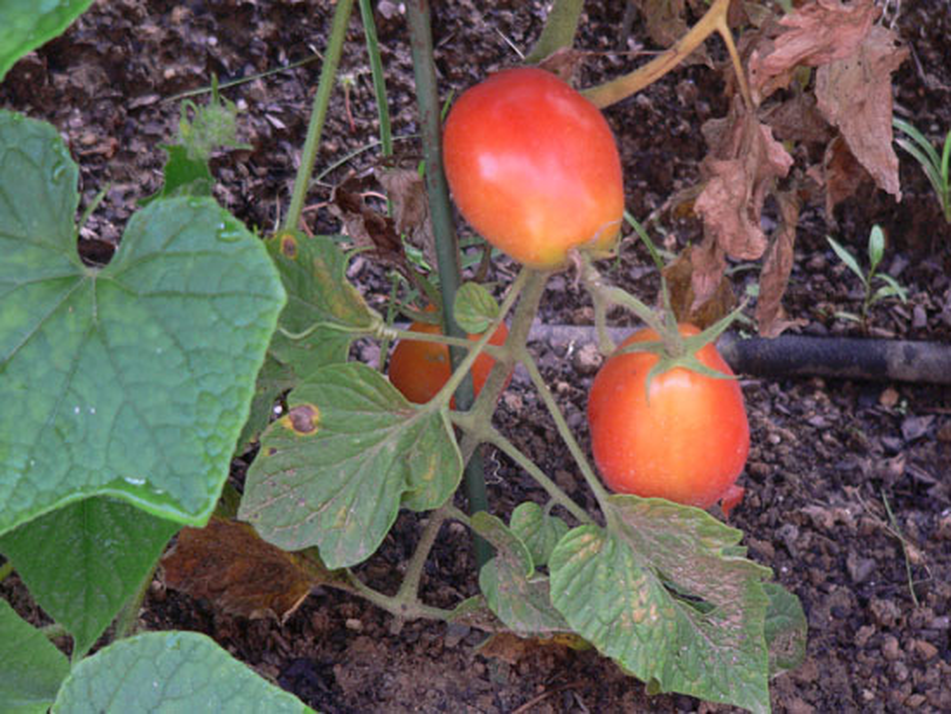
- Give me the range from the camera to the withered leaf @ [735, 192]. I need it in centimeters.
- The withered leaf @ [735, 192] is at a depth of 52.9 centimeters.
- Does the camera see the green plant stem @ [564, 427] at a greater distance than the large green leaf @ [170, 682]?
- yes
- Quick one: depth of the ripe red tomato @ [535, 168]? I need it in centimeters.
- The ripe red tomato @ [535, 168] has a depth from the camera of 49.0 centimeters.
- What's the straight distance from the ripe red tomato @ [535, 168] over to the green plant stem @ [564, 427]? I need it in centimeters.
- Between the ripe red tomato @ [535, 168] and the green plant stem @ [564, 427], the distance is 9.8 centimeters.
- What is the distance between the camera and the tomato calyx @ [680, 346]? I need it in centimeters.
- The tomato calyx @ [680, 346] sits 50.1 centimeters from the camera.
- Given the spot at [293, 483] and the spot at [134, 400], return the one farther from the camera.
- Between the spot at [134, 400] and the spot at [293, 483], the one that lies farther from the camera is the spot at [293, 483].
